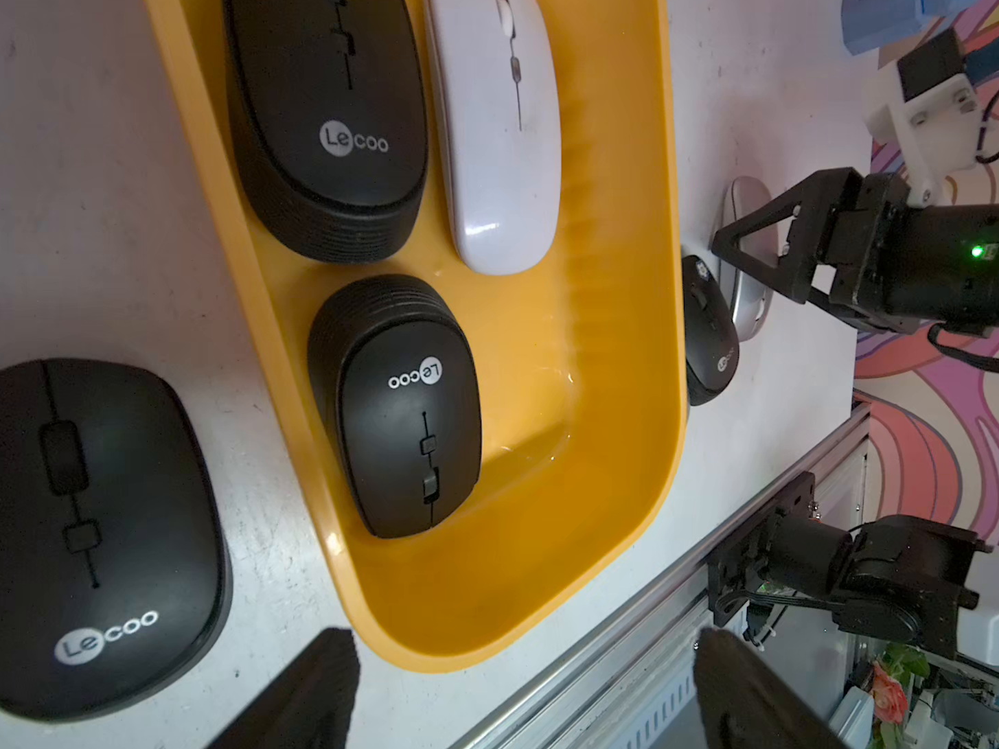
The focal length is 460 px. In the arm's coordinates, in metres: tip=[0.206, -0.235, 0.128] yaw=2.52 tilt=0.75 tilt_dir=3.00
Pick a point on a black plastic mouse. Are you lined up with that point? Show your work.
Black plastic mouse: pixel (394, 383)
Going straight down, the gripper lands at: (355, 510)
Gap right in the image ≈ 0.012 m
Gap up in the image ≈ 0.044 m
Image right, in the arm's axes = (cos(yaw), sin(yaw)) = (cos(2.52), sin(2.52)) = (-0.813, 0.582)
Image up, in the arm's axes = (-sin(yaw), cos(yaw)) = (-0.582, -0.813)
Move = gap right × image right + gap up × image up = 0.012 × (-0.813, 0.582) + 0.044 × (-0.582, -0.813) = (-0.035, -0.029) m
Target = tip + move = (0.206, -0.235) + (-0.035, -0.029) = (0.171, -0.264) m
Distance to move = √((-0.035)² + (-0.029)²) = 0.045 m
Lined up (within 0.02 m)? 0.045 ≥ 0.02, so no
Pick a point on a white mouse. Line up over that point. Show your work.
White mouse: pixel (490, 54)
Going straight down, the gripper lands at: (355, 510)
Gap right in the image ≈ 0.054 m
Gap up in the image ≈ 0.156 m
Image right, in the arm's axes = (cos(yaw), sin(yaw)) = (cos(2.52), sin(2.52)) = (-0.813, 0.582)
Image up, in the arm's axes = (-sin(yaw), cos(yaw)) = (-0.582, -0.813)
Move = gap right × image right + gap up × image up = 0.054 × (-0.813, 0.582) + 0.156 × (-0.582, -0.813) = (-0.135, -0.095) m
Target = tip + move = (0.206, -0.235) + (-0.135, -0.095) = (0.071, -0.330) m
Distance to move = √((-0.135)² + (-0.095)²) = 0.165 m
Lined up before moving (within 0.02 m)? 0.165 ≥ 0.02, so no
